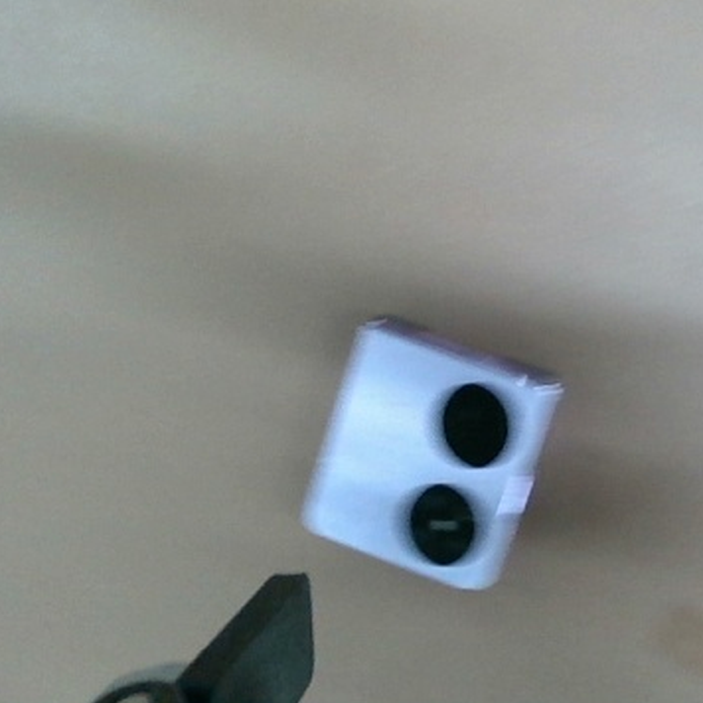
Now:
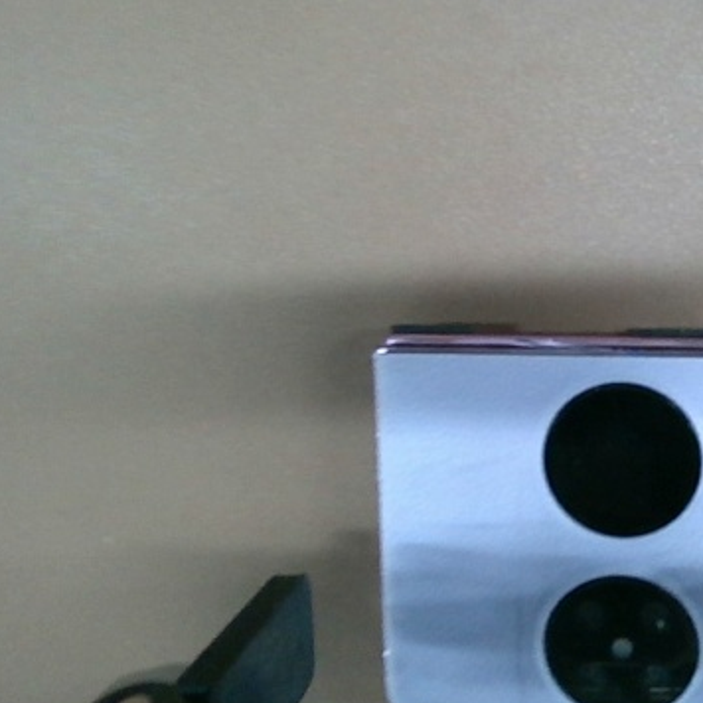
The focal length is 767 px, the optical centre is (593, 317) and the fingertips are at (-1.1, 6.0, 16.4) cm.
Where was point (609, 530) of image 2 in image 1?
[455, 459]
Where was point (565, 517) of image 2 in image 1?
[436, 445]
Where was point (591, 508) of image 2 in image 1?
[449, 444]
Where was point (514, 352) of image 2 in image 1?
[435, 352]
